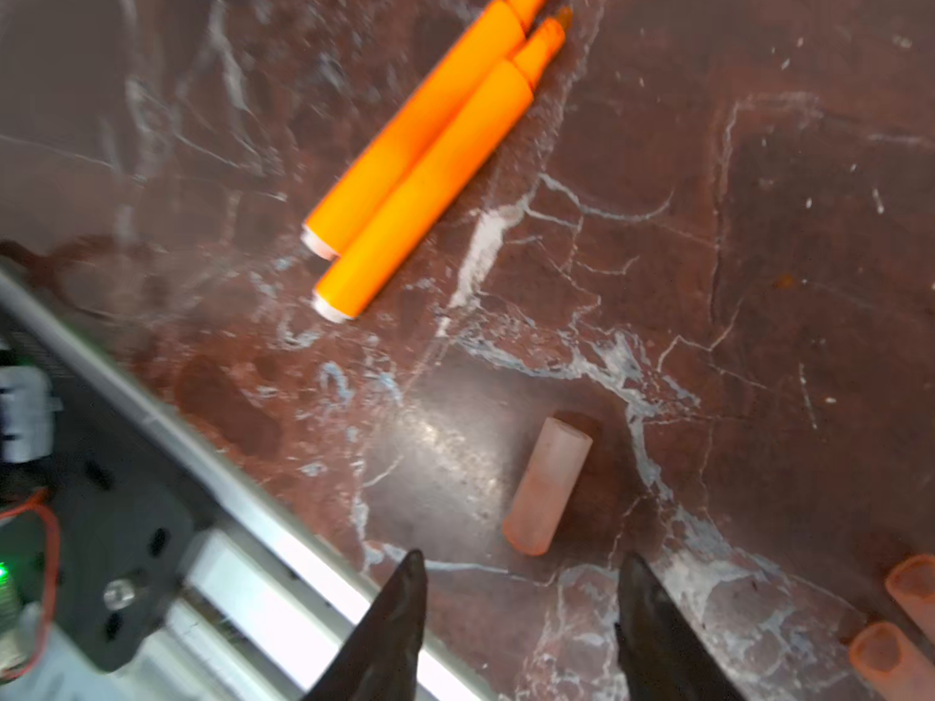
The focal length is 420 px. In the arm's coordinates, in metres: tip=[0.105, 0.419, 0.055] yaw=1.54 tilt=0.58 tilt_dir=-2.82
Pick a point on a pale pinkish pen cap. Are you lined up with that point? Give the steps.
Pale pinkish pen cap: at (563, 445)
Spot straight below the gripper: (537, 515)
Gap right in the picture ≈ 0.008 m
Gap up in the picture ≈ 0.020 m
Picture right, in the arm's axes = (cos(yaw), sin(yaw)) = (cos(1.54), sin(1.54)) = (0.031, 1.000)
Picture up, in the arm's axes = (-sin(yaw), cos(yaw)) = (-1.000, 0.031)
Move = gap right * picture right + gap up * picture up = 0.008 * (0.031, 1.000) + 0.020 * (-1.000, 0.031) = (-0.020, 0.009) m
Goal = tip + move = (0.105, 0.419) + (-0.020, 0.009) = (0.085, 0.428) m
Distance to move = sqrt((-0.020)^2 + 0.009^2) = 0.022 m
Lined up (within 0.02 m)? 0.022 >= 0.02, so no
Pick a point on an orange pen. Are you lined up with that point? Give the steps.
Orange pen: at (422, 196)
Spot straight below the gripper: (537, 515)
Gap right in the picture ≈ -0.037 m
Gap up in the picture ≈ 0.095 m
Picture right, in the arm's axes = (cos(yaw), sin(yaw)) = (cos(1.54), sin(1.54)) = (0.031, 1.000)
Picture up, in the arm's axes = (-sin(yaw), cos(yaw)) = (-1.000, 0.031)
Move = gap right * picture right + gap up * picture up = -0.037 * (0.031, 1.000) + 0.095 * (-1.000, 0.031) = (-0.096, -0.034) m
Goal = tip + move = (0.105, 0.419) + (-0.096, -0.034) = (0.009, 0.385) m
Distance to move = sqrt((-0.096)^2 + (-0.034)^2) = 0.102 m
Lined up (within 0.02 m)? 0.102 >= 0.02, so no
